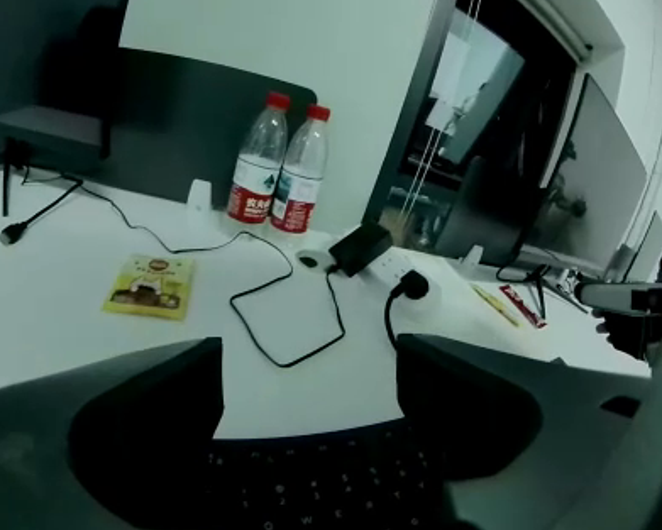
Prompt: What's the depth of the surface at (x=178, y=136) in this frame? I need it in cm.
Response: 33.0 cm

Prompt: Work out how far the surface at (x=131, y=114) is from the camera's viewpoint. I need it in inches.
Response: 11.4 in

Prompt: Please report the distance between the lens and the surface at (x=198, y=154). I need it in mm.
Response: 354 mm

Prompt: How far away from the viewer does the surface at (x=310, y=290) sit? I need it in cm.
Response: 32.9 cm

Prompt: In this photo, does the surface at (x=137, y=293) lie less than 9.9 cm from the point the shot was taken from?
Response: No

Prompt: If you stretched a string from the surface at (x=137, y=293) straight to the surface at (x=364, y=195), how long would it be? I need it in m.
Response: 0.590 m

